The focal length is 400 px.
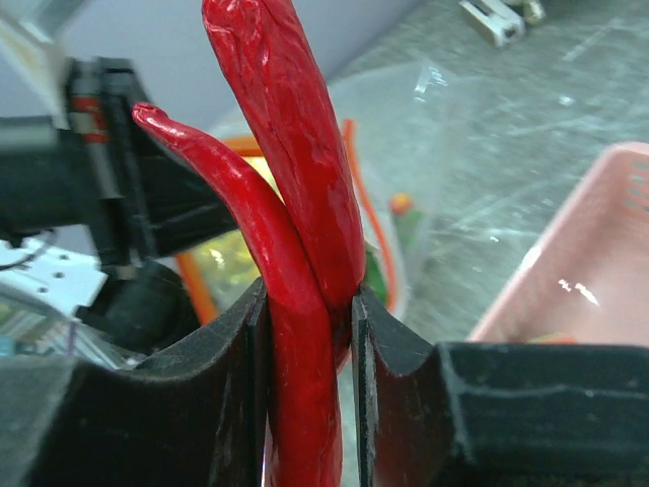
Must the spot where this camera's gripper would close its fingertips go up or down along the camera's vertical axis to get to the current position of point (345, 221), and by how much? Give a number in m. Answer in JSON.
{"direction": "up", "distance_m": 0.023}

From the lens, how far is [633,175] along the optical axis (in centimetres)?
30.9

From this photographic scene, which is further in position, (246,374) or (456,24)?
(456,24)

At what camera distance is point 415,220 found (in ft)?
1.47

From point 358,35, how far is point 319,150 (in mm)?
636

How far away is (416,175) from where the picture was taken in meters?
0.48

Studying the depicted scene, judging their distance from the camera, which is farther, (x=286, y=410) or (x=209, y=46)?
(x=209, y=46)

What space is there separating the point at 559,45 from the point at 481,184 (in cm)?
21.6

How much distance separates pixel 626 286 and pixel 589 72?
10.24 inches

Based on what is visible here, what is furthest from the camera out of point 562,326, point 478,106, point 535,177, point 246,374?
point 478,106

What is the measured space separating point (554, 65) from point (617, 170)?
0.23 metres

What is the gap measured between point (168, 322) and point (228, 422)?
363 mm

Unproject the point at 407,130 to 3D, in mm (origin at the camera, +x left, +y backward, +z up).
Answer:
(-98, -522, 145)

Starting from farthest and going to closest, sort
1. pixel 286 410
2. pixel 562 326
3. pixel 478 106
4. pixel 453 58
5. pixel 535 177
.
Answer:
pixel 453 58
pixel 478 106
pixel 535 177
pixel 562 326
pixel 286 410

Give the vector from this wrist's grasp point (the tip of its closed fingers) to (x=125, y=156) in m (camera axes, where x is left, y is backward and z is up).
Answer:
(0.098, -0.044, 0.058)

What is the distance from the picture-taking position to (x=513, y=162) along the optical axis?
430mm

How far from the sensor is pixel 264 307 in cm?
11.5

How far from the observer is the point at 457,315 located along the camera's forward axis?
37.6 centimetres

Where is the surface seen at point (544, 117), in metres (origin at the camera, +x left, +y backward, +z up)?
(-0.237, -0.441, 0.138)

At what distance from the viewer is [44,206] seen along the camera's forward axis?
0.20 meters

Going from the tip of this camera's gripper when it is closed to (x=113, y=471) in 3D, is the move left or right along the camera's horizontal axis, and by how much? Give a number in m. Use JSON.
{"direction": "left", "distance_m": 0.020}

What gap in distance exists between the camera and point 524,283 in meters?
0.29

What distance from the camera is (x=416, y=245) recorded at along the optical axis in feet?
1.42

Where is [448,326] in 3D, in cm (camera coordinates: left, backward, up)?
(-11.0, -37.5, -8.1)

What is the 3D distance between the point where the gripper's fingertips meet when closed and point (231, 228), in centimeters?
12.6

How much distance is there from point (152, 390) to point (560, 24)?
2.032ft

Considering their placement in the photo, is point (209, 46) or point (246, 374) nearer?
point (246, 374)
